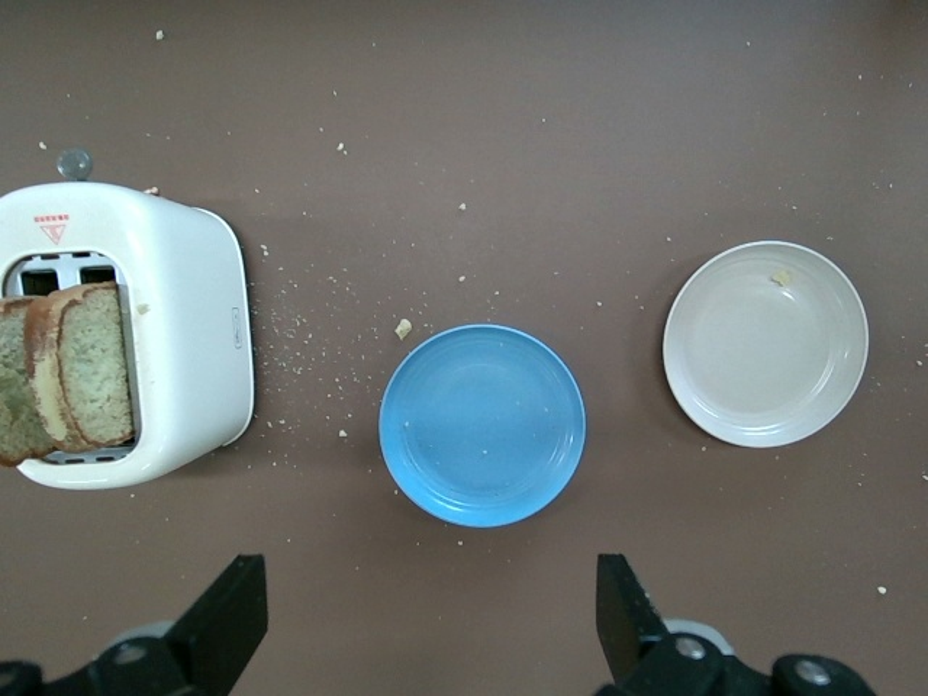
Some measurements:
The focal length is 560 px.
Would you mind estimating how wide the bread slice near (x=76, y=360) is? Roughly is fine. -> 60 mm
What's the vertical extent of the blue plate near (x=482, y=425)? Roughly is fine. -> 18 mm
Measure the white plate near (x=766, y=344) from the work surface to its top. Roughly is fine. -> 21 mm
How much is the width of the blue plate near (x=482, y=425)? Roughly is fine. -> 197 mm
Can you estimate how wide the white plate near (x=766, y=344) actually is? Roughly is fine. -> 193 mm
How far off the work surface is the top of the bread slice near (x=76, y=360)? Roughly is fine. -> 223 mm
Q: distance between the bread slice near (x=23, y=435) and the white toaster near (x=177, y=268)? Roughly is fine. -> 149 mm
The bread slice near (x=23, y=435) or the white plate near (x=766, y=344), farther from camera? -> the white plate
